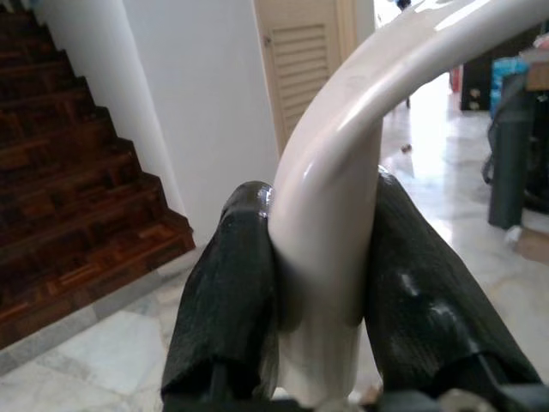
[INFO] the white curved grip at column 331, row 215–pixel column 459, row 42 distance: 0.05m.
[INFO] larger camera distance pixel column 343, row 256 or pixel column 348, row 341: Pixel column 348, row 341.
[INFO] viewer distance to the white curved grip at column 331, row 215: 0.06m.
[INFO] pixel column 459, row 42 distance from lens: 0.07m.
[INFO] pixel column 310, row 245 to pixel column 348, row 341 straight line: 0.04m.
